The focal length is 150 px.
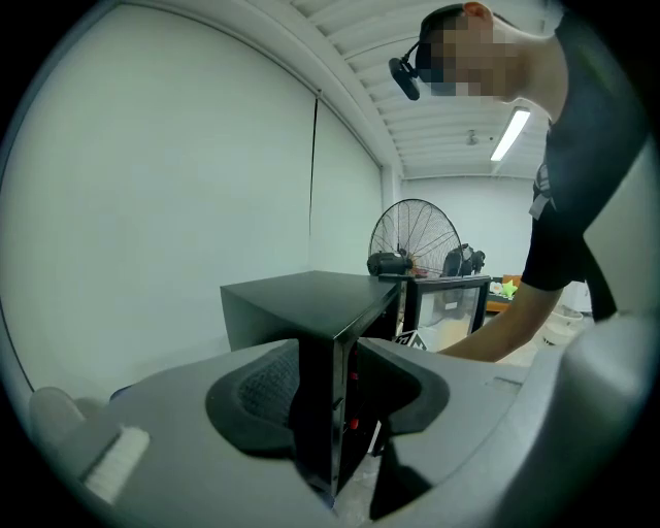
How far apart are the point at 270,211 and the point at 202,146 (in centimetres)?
47.7

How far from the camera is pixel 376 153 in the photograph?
6.552ft

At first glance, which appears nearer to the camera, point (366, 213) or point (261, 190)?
point (261, 190)

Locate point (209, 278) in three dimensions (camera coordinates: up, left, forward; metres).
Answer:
(-0.075, 0.533, 0.587)

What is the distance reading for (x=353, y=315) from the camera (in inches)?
8.00

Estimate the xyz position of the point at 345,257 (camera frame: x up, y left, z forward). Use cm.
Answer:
(4.9, -15.9, 155.9)

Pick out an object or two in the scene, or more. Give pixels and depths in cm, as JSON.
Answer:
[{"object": "fridge", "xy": [300, 300], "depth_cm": 26.7}]

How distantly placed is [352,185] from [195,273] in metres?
1.607

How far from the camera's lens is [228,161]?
58.8 centimetres

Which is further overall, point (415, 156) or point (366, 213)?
point (415, 156)

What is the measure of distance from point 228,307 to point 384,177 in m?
2.814

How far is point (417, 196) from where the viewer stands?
2.874m

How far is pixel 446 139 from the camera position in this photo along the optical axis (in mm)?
1702

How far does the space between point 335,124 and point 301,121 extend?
1.812 ft

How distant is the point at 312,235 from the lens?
1142 mm

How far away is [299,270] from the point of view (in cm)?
105.7

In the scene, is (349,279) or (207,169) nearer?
(349,279)

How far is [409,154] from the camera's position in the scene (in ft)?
7.591
